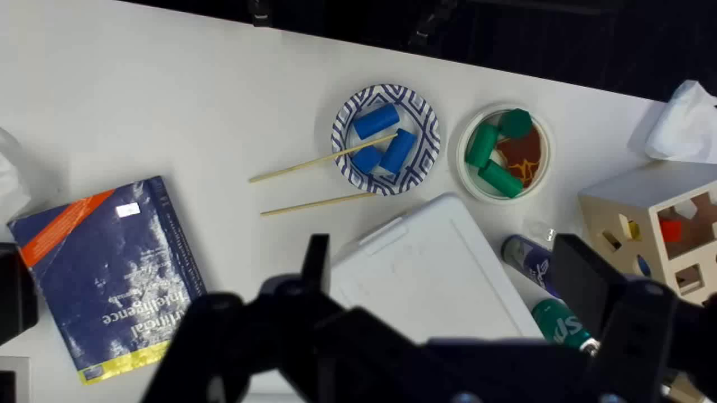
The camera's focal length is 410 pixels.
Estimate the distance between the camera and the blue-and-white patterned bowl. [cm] 58.0 centimeters
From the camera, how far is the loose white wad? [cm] 62.5 centimeters
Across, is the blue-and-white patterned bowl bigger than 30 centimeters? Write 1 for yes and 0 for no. 0
